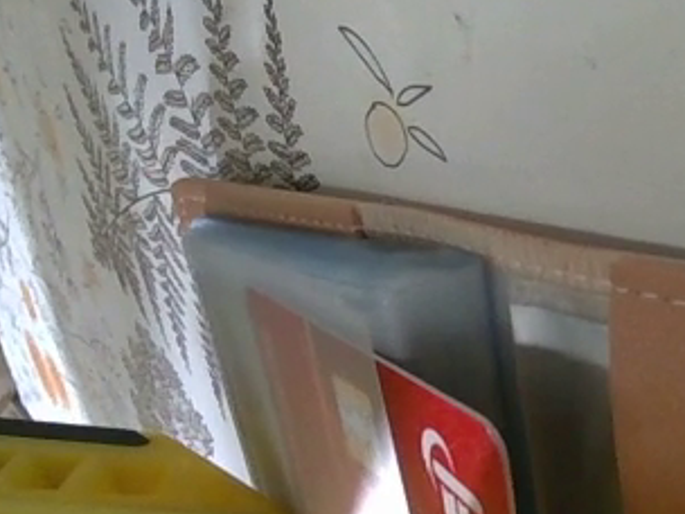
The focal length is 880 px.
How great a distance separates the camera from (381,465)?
3.81 inches

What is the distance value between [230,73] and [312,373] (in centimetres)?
5.4

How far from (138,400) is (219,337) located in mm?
152

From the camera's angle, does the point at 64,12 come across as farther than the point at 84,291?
No

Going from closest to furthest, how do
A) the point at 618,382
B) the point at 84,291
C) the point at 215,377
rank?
the point at 618,382 → the point at 215,377 → the point at 84,291

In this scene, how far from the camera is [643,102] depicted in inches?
2.69

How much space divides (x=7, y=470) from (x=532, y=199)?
4.00 inches

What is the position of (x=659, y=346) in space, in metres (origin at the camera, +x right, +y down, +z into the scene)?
(0.027, 0.008, 0.072)

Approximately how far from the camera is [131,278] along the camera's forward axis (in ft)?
0.77

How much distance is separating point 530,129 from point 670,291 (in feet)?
0.07

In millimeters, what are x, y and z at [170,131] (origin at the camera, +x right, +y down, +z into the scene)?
(-31, -23, 172)

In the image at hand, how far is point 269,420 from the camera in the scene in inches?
4.97

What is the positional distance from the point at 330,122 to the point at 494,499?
5.6 centimetres

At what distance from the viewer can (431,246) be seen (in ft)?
0.32

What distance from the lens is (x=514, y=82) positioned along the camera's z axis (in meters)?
0.08

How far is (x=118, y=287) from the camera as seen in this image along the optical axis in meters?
0.25

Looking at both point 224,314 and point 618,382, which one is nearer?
point 618,382

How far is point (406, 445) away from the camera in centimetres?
9.0

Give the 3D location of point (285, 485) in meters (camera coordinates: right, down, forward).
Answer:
(-0.008, 0.033, 0.129)

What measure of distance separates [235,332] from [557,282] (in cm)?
5.8

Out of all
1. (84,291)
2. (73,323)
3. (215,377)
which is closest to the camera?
(215,377)

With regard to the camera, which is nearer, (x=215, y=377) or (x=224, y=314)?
(x=224, y=314)

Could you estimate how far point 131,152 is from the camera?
19.8 cm
